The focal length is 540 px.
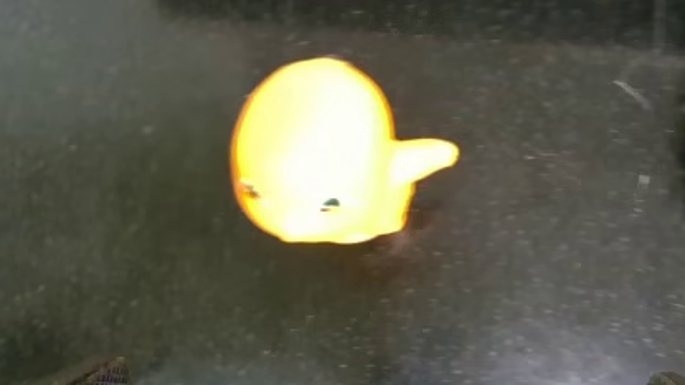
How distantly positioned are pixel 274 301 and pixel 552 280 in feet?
0.510

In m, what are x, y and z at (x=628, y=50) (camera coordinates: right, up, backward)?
(0.167, 0.082, -0.312)

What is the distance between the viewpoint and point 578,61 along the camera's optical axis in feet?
1.035

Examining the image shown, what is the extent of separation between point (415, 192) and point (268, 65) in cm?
12.7

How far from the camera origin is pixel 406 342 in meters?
0.288

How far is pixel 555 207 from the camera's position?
0.295 m

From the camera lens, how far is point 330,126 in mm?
188

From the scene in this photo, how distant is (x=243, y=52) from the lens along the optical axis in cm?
35.7

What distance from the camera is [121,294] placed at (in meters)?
0.326

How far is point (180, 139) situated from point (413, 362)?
20.0cm

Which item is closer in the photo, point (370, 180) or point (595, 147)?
point (370, 180)

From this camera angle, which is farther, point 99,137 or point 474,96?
point 99,137

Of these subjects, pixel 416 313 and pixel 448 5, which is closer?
pixel 416 313

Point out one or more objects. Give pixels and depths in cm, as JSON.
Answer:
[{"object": "orange duck toy", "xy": [329, 152], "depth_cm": 18.7}]

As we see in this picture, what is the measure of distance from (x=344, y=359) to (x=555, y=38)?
0.739ft

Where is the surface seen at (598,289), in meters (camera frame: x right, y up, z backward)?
(0.137, -0.052, -0.278)

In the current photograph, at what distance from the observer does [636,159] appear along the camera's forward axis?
29.4 cm

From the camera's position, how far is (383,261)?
0.303m
